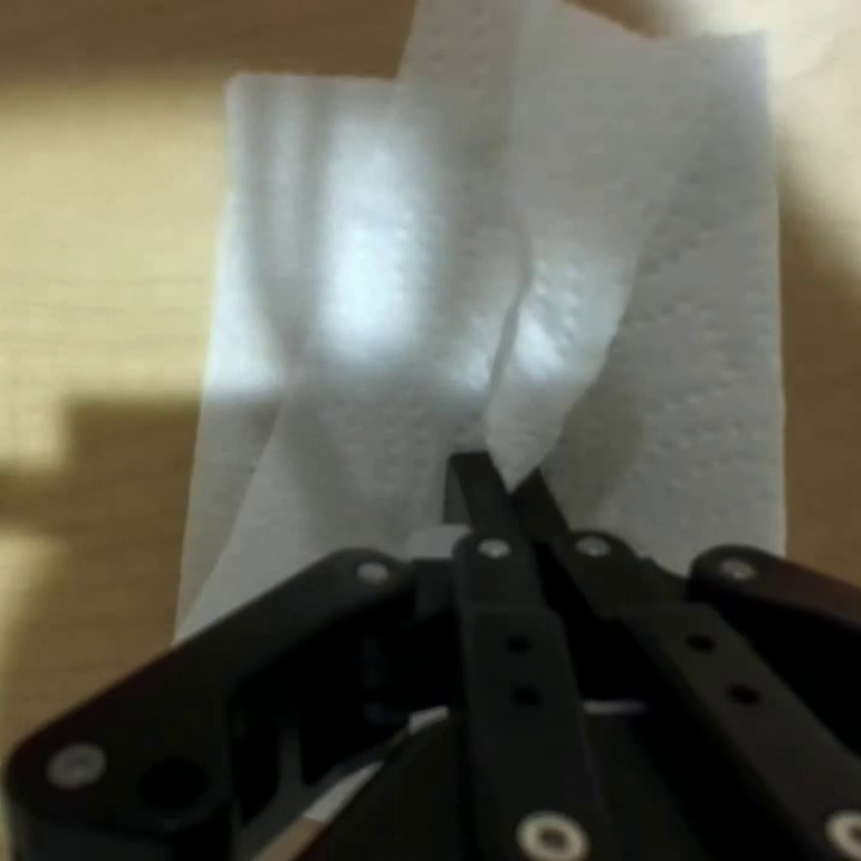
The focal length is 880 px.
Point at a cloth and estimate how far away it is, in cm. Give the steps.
Pixel: (457, 299)
Edge pixels: (211, 322), (778, 305)
Span in pixels = sqrt((778 - 211)**2 + (322 - 305)**2) = 567 px
Real span ~ 10.7 cm
Depth = focal length * real span / span in pixels = 880 * 10.7 / 567 = 16.6 cm
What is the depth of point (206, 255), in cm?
17.5
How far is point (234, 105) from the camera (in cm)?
17.0
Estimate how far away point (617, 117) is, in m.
0.160
